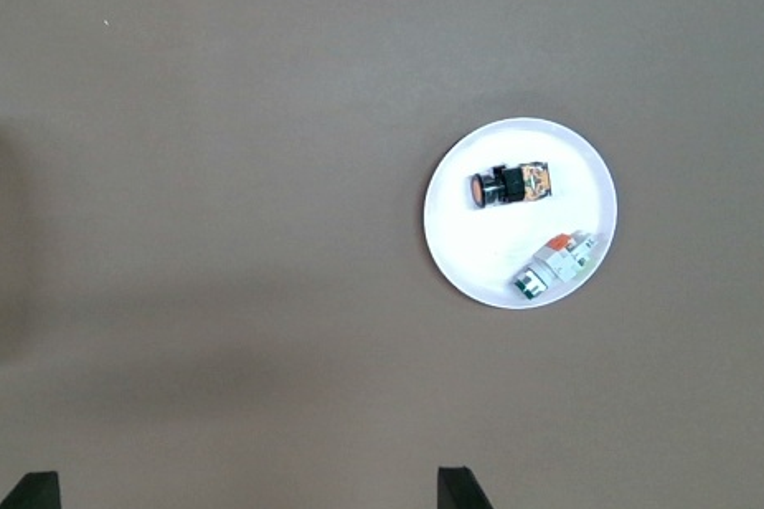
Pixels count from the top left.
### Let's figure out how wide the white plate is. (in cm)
18.5 centimetres

